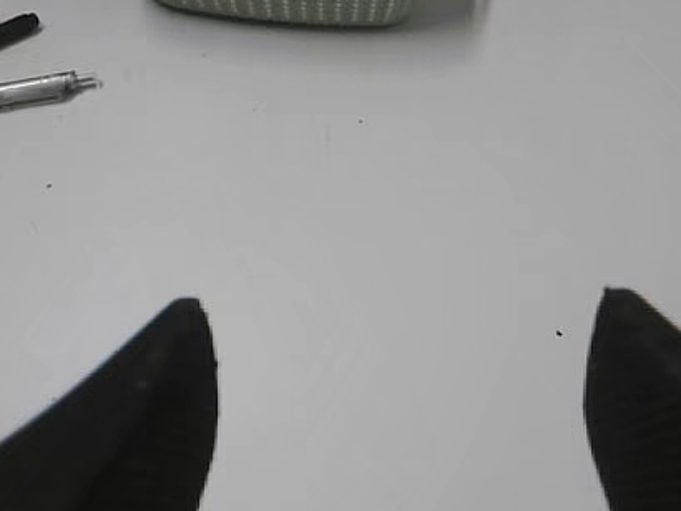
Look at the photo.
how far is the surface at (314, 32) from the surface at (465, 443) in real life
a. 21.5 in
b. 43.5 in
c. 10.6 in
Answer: c. 10.6 in
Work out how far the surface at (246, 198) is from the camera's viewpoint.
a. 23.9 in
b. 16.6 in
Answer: b. 16.6 in
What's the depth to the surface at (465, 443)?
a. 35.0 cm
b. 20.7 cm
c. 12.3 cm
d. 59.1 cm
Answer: a. 35.0 cm
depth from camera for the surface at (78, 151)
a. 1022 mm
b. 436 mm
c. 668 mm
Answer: b. 436 mm
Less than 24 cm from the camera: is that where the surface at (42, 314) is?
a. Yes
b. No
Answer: b. No
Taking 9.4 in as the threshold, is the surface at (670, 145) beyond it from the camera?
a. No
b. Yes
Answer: b. Yes
